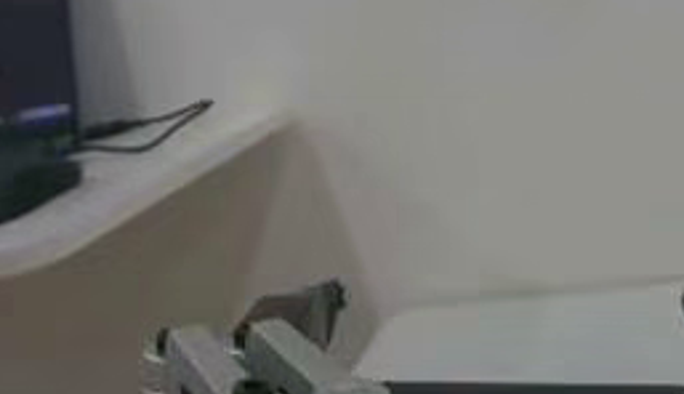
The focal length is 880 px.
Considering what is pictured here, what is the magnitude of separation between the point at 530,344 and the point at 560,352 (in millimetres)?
32

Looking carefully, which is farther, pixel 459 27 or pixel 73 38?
pixel 73 38

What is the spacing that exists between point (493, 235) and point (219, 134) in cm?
25.4

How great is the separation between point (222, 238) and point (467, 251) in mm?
245

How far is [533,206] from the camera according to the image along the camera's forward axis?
0.767 m

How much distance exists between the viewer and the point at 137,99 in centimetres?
89.1

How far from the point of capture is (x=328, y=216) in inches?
33.22

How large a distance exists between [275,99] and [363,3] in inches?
4.96

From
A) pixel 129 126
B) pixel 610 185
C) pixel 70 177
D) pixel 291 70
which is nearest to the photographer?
pixel 70 177

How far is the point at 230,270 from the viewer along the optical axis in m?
0.895

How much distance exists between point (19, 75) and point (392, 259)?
0.393 m

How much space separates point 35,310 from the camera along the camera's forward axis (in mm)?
988

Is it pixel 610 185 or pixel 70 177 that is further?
pixel 610 185

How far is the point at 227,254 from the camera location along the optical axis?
0.893 meters

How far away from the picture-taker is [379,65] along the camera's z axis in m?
0.789

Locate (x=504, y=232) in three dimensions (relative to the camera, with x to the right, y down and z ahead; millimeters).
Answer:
(146, 32, 782)

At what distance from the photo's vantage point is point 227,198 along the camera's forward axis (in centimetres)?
87.7

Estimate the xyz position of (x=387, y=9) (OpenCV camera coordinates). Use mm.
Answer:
(41, -167, 774)

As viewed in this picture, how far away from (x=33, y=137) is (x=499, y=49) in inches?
17.48

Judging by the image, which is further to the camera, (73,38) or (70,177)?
(73,38)

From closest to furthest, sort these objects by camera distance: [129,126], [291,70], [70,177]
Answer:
[70,177]
[291,70]
[129,126]

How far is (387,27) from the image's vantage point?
2.553 feet

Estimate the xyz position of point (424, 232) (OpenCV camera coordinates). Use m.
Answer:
(0.077, 0.032, 0.811)
